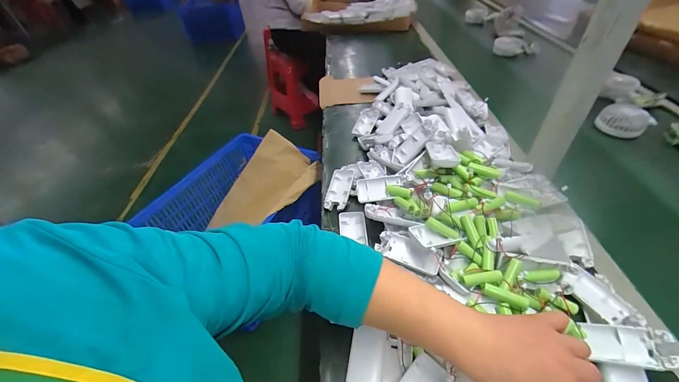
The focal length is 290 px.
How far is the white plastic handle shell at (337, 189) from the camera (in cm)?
57.1
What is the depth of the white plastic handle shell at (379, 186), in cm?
51.3
